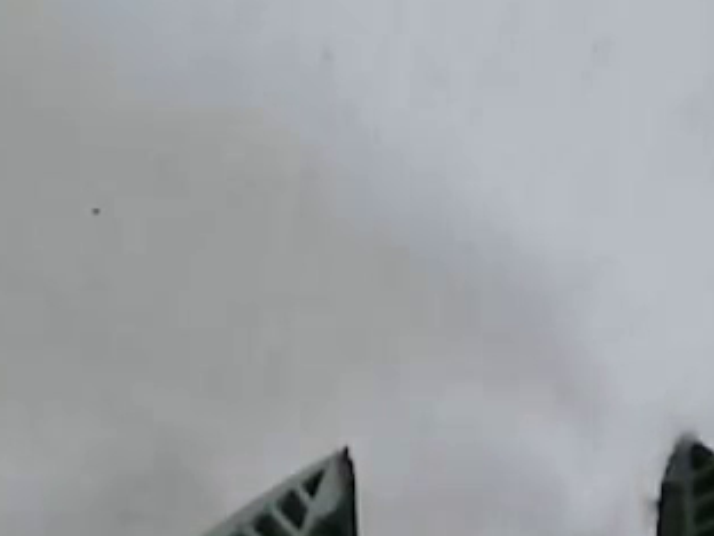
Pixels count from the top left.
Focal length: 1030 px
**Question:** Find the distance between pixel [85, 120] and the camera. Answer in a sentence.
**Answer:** From where the picture was taken, pixel [85, 120] is about 14.3 centimetres away.

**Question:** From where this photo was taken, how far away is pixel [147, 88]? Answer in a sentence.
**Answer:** From the look of it, pixel [147, 88] is 14.2 centimetres from the camera.

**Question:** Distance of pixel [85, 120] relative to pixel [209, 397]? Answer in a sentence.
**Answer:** The direct distance between pixel [209, 397] and pixel [85, 120] works out to 4.1 centimetres.

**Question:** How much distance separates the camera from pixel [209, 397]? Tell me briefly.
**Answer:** Pixel [209, 397] is at a depth of 14.5 centimetres.

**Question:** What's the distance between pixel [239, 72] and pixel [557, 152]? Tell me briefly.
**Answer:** The distance separating pixel [239, 72] and pixel [557, 152] is roughly 4.5 centimetres.

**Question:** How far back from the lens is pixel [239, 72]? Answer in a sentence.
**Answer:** From the look of it, pixel [239, 72] is 14.2 centimetres from the camera.

